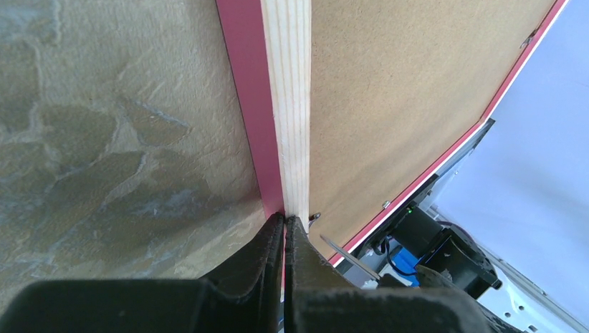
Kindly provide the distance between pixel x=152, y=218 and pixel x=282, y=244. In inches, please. I'd say 1.9 inches.
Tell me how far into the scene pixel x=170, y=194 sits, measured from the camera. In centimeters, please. About 10.8 centimeters from the camera.
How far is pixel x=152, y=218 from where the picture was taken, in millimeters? Depth: 109 millimeters.
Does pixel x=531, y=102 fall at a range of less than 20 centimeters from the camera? No.
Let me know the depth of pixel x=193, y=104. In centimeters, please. It's about 9.1 centimeters away.
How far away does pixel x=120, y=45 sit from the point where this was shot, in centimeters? Depth: 6.8 centimeters.
